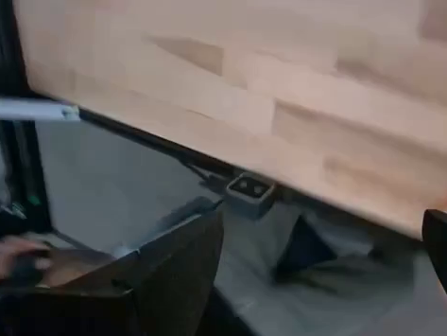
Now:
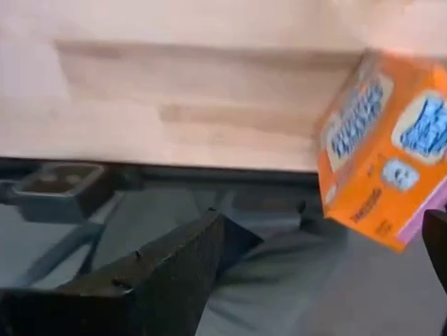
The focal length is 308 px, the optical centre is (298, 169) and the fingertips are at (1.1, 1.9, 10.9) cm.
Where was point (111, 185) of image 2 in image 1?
[274, 198]
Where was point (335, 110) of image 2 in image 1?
out of view
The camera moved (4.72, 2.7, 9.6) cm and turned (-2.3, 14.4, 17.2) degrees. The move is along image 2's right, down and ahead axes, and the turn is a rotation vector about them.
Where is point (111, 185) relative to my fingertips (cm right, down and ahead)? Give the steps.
Same point in image 1: (274, 198)
Lens distortion: small
With the camera's turn undone = (274, 198) rotated by (2.3, -14.4, -17.2) degrees = (203, 205)
Parallax in x = 203 - 111 = 92 px
Pixels from centre = 203 - 298 = -95 px
Depth = (focal length * move right - pixels from centre * move ahead) / parallax = (308 * 4.72 - (-95) * 9.6) / 92 = (1453.76 - (-912)) / 92 = 2365.76 / 92 = 25.7 cm
Right of the camera = (x - centre x) * depth / focal length = (111 - 298) * 25.7 / 308 = -15.6 cm
Down from the camera = (y - centre y) * depth / focal length = (185 - 169) * 25.7 / 308 = 1.3 cm
Offset = (right, down, depth) - fingertips = (-15.6, 1.3, 25.7) - (1.1, 1.9, 10.9) = (-16.7, -0.6, 14.8) cm
Is that point where the fingertips would close? no
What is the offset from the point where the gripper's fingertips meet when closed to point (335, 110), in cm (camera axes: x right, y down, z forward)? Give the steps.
Same point in image 1: out of view, so can't triangulate
Depth: about 21.9 cm
Right of the camera = (x - centre x) * depth / focal length = (335 - 298) * 21.9 / 308 = 2.6 cm
Down from the camera = (y - centre y) * depth / focal length = (110 - 169) * 21.9 / 308 = -4.2 cm
Offset = (right, down, depth) - fingertips = (2.6, -4.2, 21.9) - (1.1, 1.9, 10.9) = (1.5, -6.1, 11.0) cm
Is that point where the fingertips would close? no
